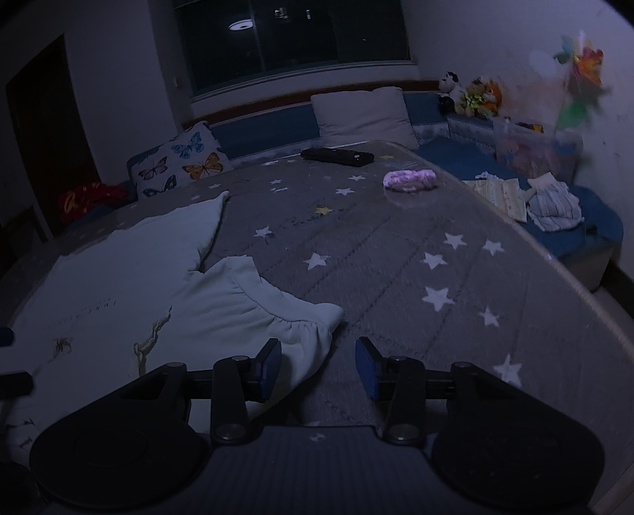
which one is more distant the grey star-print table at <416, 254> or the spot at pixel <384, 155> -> the spot at pixel <384, 155>
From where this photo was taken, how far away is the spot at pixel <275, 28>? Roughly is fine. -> Estimated at 1938 millimeters.
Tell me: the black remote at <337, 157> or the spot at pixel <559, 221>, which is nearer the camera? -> The black remote at <337, 157>, by the look of it.
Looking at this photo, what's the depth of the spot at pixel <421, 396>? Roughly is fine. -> About 70 millimeters from the camera.
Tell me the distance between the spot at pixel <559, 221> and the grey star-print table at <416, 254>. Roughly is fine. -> About 901 millimeters apart.
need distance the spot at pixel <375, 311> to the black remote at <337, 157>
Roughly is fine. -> Roughly 379 millimeters in a straight line.
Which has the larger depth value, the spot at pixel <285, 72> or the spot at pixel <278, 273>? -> The spot at pixel <285, 72>, it's more distant.
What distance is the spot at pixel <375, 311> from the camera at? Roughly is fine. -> Close to 200 millimeters.
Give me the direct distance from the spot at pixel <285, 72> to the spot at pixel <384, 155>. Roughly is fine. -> The distance is about 2241 millimeters.
